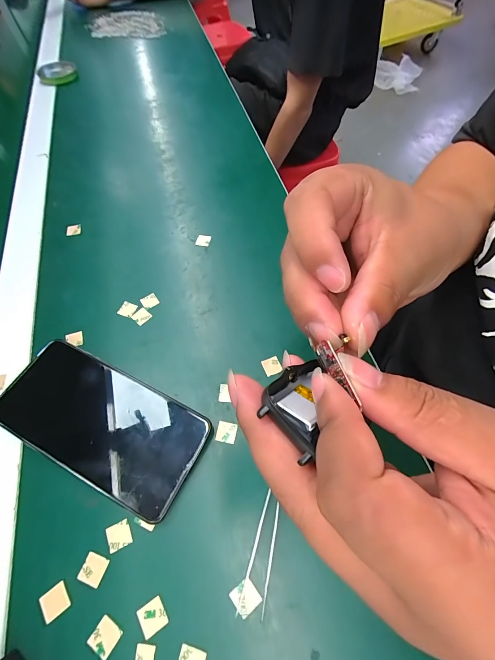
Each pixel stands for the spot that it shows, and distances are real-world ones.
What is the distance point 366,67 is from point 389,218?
84.2 centimetres

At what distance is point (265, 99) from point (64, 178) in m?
0.585

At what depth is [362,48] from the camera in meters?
0.672

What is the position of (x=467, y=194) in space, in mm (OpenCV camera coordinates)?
(160, -98, 216)

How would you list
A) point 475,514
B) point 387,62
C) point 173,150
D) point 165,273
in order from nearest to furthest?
point 475,514, point 165,273, point 173,150, point 387,62

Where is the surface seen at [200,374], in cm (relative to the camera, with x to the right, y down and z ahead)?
(-4.1, 3.9, 26.2)

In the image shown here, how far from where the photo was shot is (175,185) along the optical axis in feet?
1.281

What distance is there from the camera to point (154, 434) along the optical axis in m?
0.227

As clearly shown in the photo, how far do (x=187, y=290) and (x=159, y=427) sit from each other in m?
0.140

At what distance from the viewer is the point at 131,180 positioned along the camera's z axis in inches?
15.74

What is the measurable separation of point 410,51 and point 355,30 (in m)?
2.088

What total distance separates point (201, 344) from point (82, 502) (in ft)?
0.486

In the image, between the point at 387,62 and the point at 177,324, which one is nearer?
the point at 177,324

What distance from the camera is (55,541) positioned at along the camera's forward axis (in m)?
0.204

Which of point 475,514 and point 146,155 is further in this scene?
point 146,155

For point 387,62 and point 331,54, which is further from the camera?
point 387,62

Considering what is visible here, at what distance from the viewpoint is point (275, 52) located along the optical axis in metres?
0.703

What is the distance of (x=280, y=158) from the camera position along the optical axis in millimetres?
792

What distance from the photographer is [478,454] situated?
0.094 m

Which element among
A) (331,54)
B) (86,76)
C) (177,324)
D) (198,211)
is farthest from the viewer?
(86,76)

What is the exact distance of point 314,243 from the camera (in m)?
0.123

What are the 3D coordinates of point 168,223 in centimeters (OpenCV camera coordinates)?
(-9.4, -12.6, 35.4)

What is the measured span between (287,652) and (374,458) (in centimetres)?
17.8
